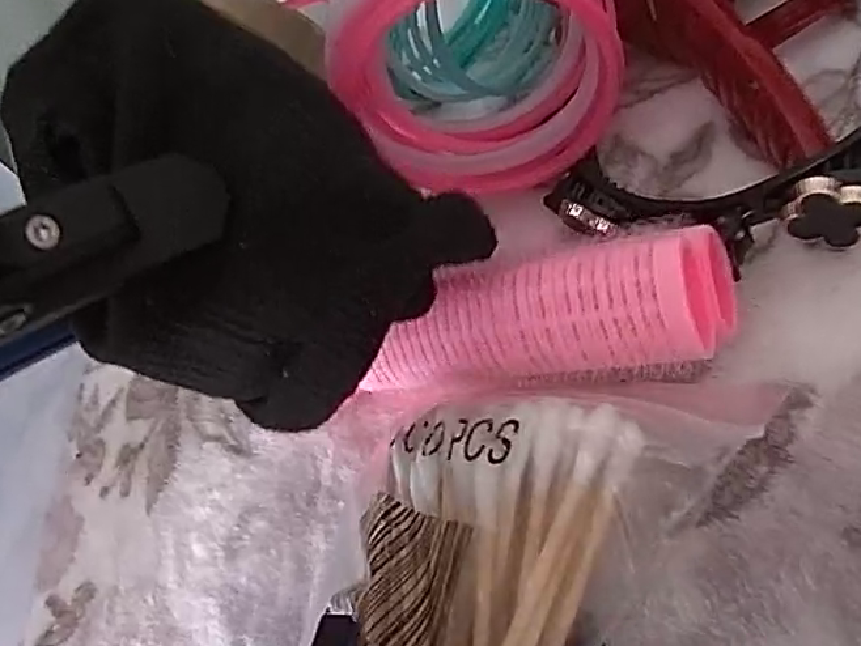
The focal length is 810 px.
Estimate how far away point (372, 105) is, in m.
0.152
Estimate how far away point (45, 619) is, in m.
0.210
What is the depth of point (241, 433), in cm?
19.0
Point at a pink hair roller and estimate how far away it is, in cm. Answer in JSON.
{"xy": [631, 302], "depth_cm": 11.9}
